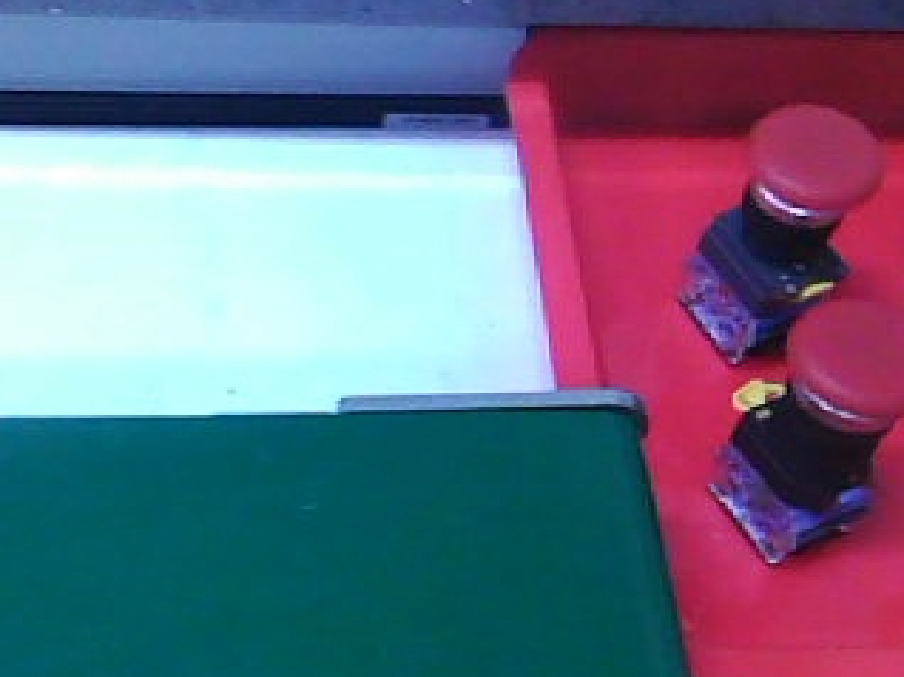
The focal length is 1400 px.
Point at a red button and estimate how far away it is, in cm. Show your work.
Location: (817, 157)
Opposite edges: (751, 160), (882, 160)
Apparent span = 882 - 751 = 131 px
Real span ≈ 3.5 cm
Distance from the camera = focal length * real span / apparent span = 1400 * 3.5 / 131 = 37.4 cm
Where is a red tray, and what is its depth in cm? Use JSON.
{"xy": [632, 118], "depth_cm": 49.2}
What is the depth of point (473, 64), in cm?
48.8
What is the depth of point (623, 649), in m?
0.319
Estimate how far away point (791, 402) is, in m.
0.372
